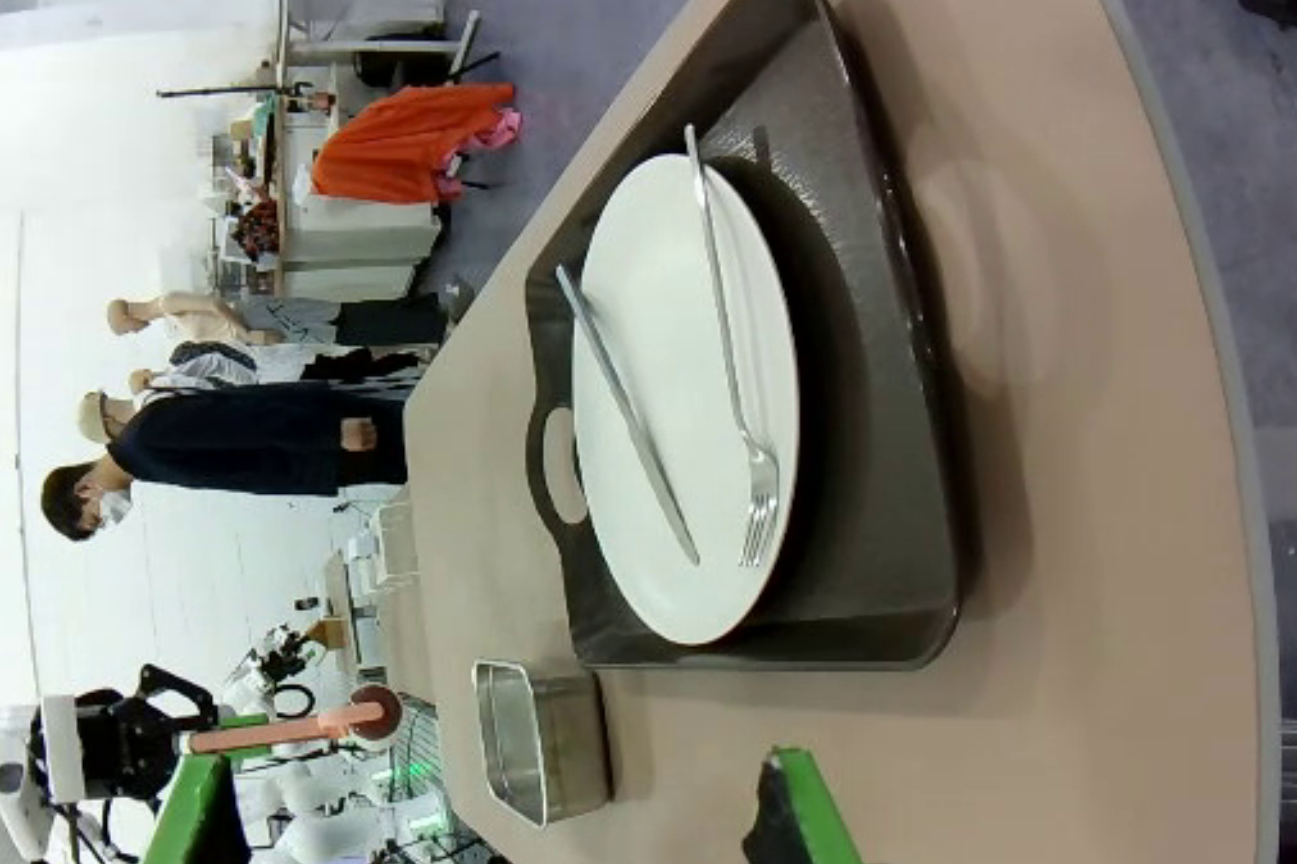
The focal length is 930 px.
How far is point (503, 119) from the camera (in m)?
3.220
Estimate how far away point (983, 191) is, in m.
0.285
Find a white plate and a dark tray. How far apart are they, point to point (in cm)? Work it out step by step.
White plate: pixel (647, 280), depth ≈ 51.1 cm
Dark tray: pixel (862, 590), depth ≈ 37.5 cm
Difference across the image ≈ 18.3 cm
Depth difference = 51.1 − 37.5 = 13.6 cm
Distance = √(difference across the image² + depth difference²) = √(18.3² + 13.6²) = 22.8 cm
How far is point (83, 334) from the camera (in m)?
4.198
